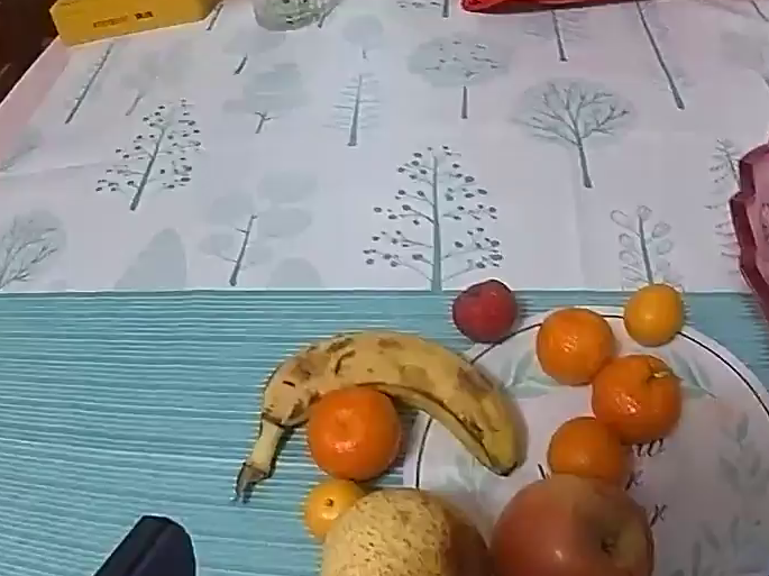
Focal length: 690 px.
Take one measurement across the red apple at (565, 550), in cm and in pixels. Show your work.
Actual size: about 6.8 cm
Edges: (491, 550), (655, 550)
Size in pixels = 655 - 491 = 164 px
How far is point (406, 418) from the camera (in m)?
0.36
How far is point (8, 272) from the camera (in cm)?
42.4
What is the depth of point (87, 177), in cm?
47.8
